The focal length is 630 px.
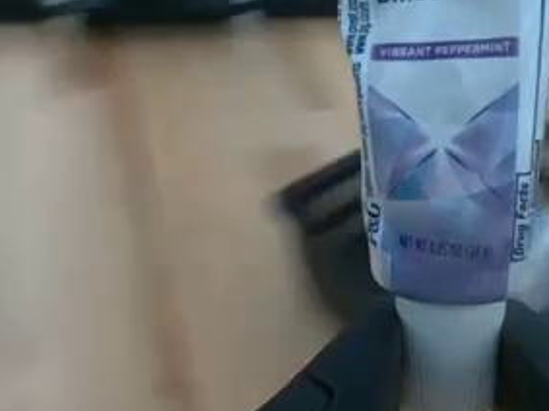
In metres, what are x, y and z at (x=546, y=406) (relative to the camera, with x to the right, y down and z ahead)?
(0.032, 0.024, 0.069)

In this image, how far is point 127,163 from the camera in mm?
329

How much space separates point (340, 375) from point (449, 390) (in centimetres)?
2.9

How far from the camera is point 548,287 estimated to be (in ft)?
0.839

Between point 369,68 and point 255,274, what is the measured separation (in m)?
0.203

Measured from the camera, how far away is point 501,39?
0.271 feet

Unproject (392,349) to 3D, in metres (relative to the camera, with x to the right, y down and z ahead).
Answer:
(0.016, 0.019, 0.081)

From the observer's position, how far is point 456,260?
88mm

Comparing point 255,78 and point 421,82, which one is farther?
point 255,78

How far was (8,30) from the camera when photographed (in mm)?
399

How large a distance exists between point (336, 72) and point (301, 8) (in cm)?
6.8

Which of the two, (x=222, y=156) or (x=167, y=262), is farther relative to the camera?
(x=222, y=156)

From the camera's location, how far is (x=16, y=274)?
0.916ft

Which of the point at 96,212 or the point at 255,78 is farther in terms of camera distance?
the point at 255,78

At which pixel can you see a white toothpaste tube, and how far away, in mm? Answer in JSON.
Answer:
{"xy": [449, 76], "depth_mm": 86}

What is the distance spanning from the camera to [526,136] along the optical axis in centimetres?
8.5

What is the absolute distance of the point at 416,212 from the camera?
91 mm
